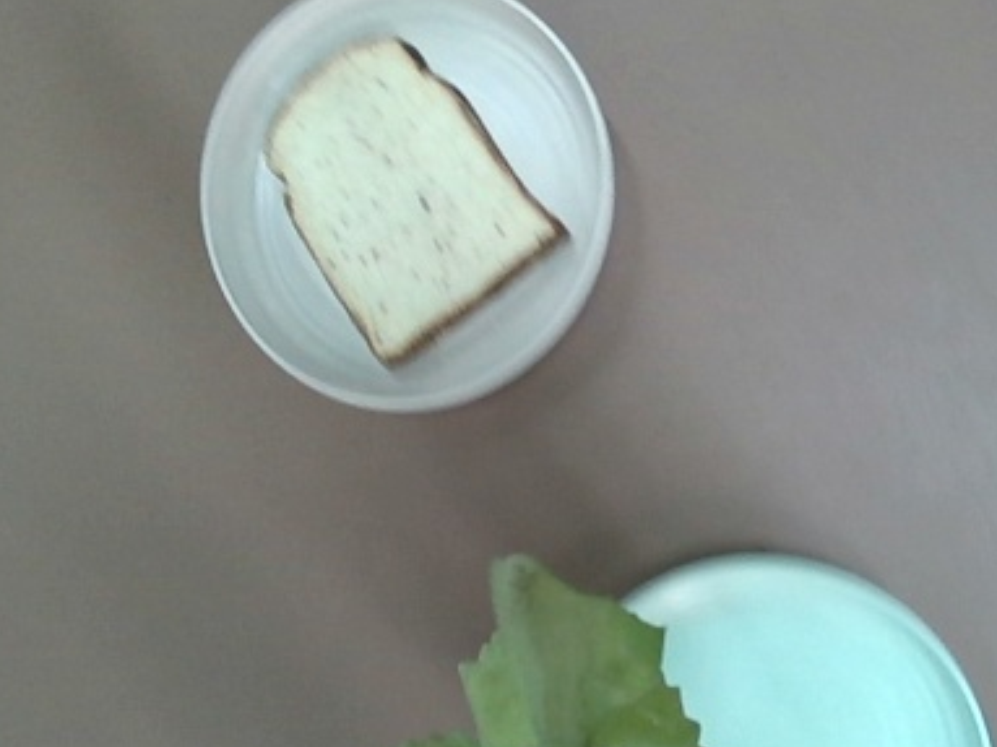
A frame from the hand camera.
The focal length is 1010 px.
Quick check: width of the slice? The physical width of the slice comes out to 13.7 centimetres.
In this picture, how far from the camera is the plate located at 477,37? Along the camera's viewing axis, the plate located at 477,37 is 46.0 centimetres out.
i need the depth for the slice The slice appears at a camera distance of 46.8 centimetres.
